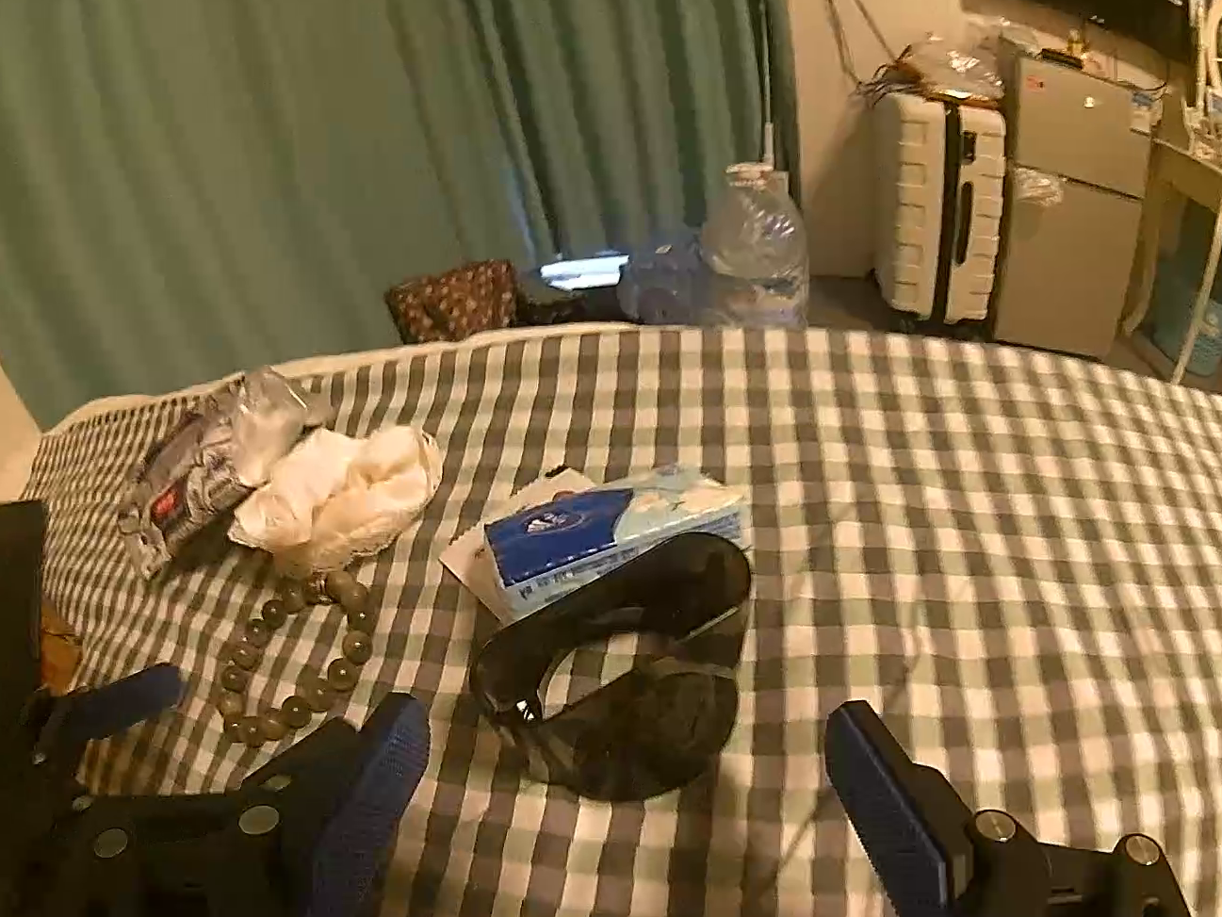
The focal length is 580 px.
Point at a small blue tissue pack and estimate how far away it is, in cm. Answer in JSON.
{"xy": [553, 548], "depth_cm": 15.7}
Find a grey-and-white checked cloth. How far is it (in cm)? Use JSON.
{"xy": [1098, 590], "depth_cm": 15.1}
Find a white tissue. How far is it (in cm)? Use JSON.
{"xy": [334, 501], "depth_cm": 20.3}
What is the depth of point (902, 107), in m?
0.856
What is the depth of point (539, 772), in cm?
14.8
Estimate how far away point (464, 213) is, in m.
1.381
